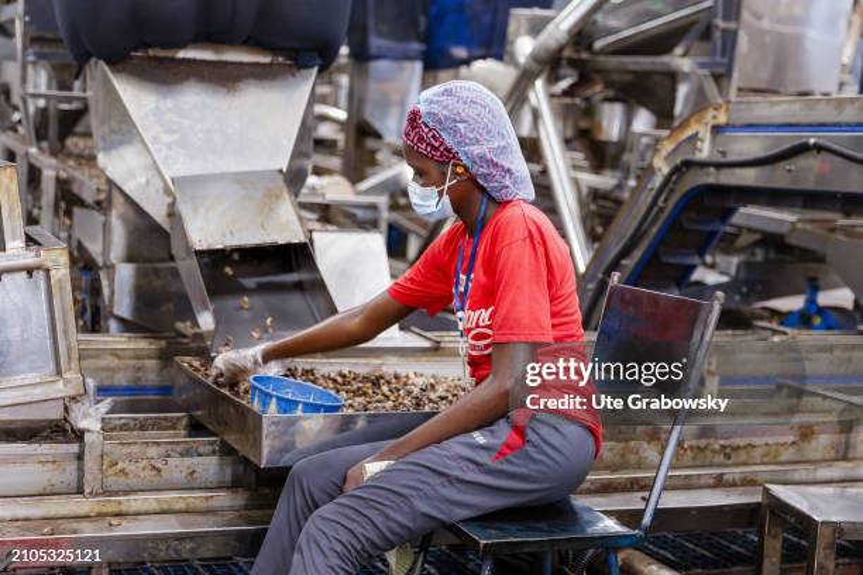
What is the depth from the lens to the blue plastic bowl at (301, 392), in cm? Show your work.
Opposite edges: (250, 397), (340, 398)
Physical span parallel to the image plane ≈ 22.4 cm
Apparent span = √((340 − 250)² + (398 − 397)²) = 90 px
Focal length ≈ 1100 px
Depth = focal length × physical span / apparent span = 1100 × 22.4 / 90 = 273.8 cm
